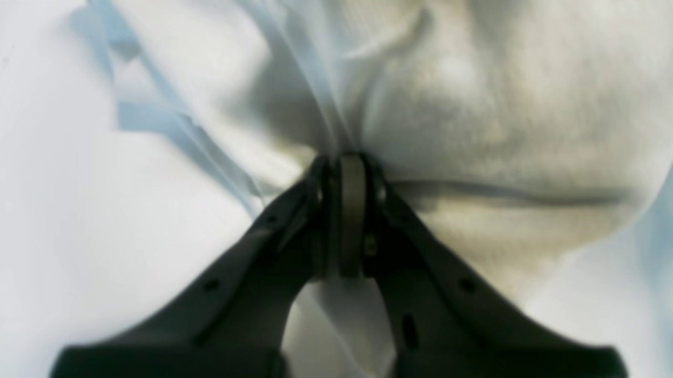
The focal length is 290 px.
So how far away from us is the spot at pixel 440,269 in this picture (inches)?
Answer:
2.6 in.
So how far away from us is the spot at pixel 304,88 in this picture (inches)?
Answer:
4.2 in.
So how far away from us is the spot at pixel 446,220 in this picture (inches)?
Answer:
4.3 in.
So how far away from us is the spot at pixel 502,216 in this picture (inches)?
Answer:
4.3 in.
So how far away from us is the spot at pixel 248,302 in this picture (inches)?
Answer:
2.4 in.
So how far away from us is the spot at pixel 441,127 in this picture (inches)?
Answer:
3.9 in.
